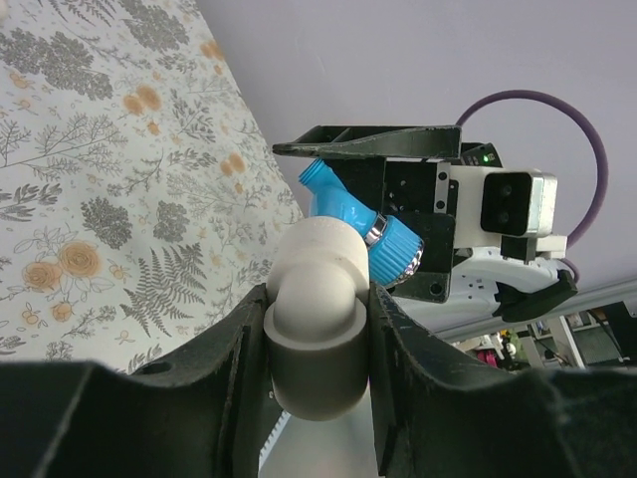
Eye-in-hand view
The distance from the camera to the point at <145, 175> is 51.3 centimetres.
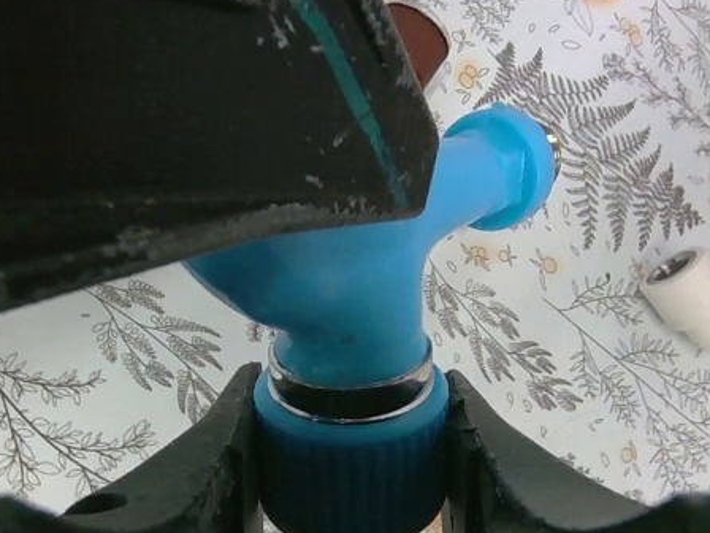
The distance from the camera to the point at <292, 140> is 6.5 centimetres.
